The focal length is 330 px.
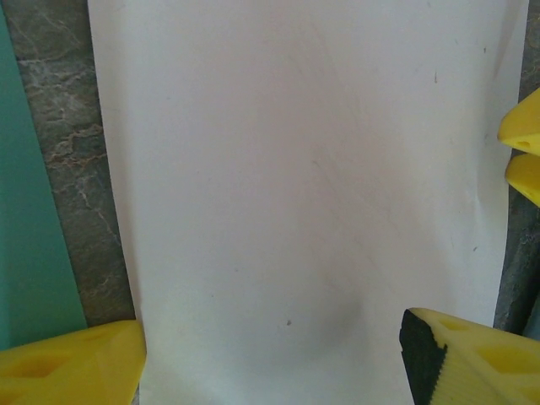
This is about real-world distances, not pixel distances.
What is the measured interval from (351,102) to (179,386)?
0.112 metres

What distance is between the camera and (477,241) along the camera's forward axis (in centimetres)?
17.4

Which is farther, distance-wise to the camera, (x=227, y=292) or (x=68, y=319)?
(x=227, y=292)

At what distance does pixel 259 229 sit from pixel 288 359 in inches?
2.01

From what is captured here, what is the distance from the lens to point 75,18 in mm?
78

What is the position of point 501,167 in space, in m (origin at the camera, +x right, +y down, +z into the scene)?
(0.127, -0.019, 0.177)

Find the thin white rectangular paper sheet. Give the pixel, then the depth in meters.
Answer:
[295, 168], 0.113 meters

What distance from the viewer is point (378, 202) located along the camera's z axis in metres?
0.134

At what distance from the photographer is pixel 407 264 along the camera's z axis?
14.8cm

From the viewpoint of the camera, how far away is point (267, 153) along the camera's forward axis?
10.7 cm

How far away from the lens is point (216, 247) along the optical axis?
10.2 cm

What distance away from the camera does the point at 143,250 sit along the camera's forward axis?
9.2cm

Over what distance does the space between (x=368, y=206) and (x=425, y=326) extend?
6.1cm

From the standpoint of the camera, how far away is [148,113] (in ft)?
0.290

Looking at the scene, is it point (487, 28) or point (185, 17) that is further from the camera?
point (487, 28)

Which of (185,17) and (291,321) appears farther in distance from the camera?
(291,321)

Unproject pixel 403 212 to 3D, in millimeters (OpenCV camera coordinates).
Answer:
(59, 4, 143)

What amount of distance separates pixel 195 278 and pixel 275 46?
0.076 metres
